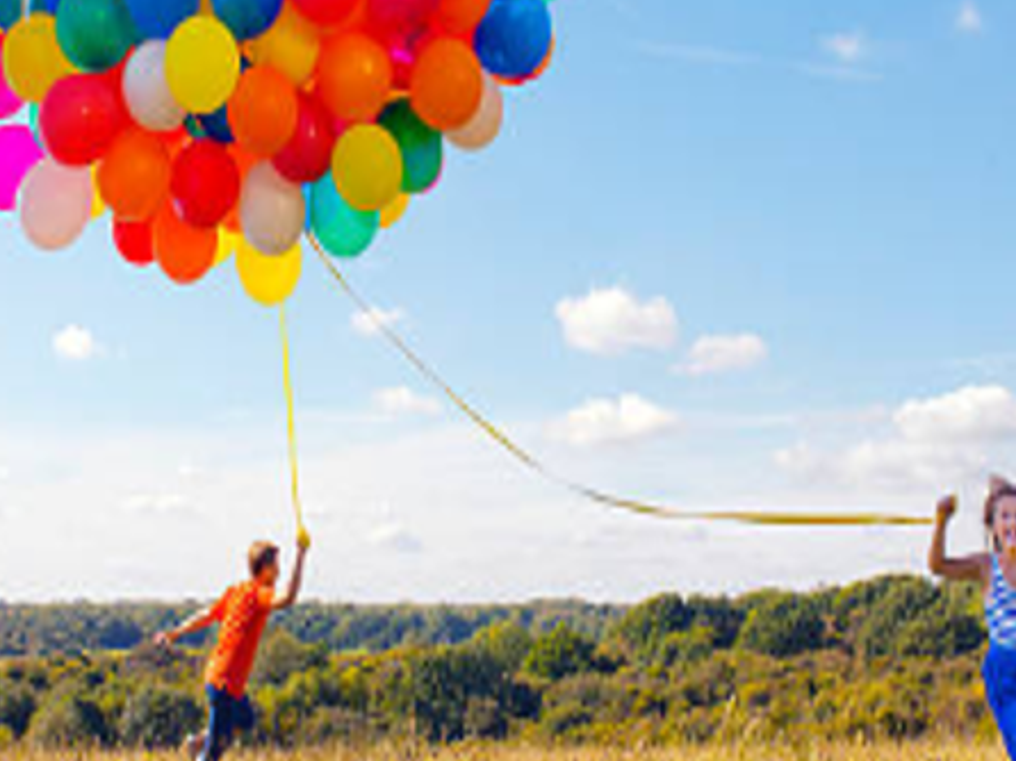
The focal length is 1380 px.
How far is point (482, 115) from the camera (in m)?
6.54
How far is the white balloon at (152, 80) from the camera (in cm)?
573.4
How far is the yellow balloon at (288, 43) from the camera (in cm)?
587.1
